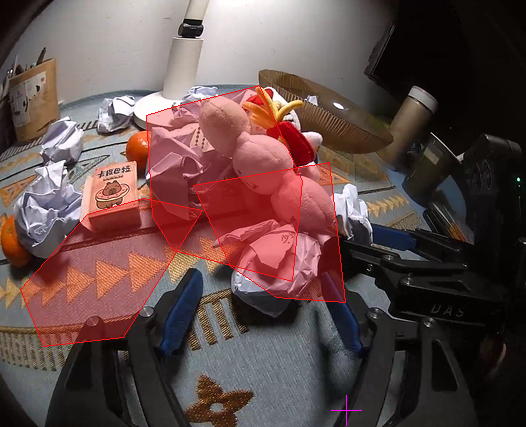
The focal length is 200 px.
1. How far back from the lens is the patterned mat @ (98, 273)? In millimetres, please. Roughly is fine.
99 millimetres
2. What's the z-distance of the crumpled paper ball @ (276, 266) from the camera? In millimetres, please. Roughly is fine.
92 millimetres
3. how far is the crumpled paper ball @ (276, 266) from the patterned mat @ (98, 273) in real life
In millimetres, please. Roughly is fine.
116 millimetres
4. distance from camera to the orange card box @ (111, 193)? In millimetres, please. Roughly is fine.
117 millimetres
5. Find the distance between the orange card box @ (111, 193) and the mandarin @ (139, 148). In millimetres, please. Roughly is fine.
52 millimetres
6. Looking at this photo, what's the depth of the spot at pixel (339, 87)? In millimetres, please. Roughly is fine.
438 millimetres
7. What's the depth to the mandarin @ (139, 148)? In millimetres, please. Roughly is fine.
145 millimetres
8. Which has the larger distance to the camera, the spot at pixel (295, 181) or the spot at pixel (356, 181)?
the spot at pixel (356, 181)
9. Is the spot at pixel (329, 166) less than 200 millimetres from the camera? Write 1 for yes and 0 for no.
0
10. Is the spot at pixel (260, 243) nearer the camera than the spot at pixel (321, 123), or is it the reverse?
the spot at pixel (260, 243)
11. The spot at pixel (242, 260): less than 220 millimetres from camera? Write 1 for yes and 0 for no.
1
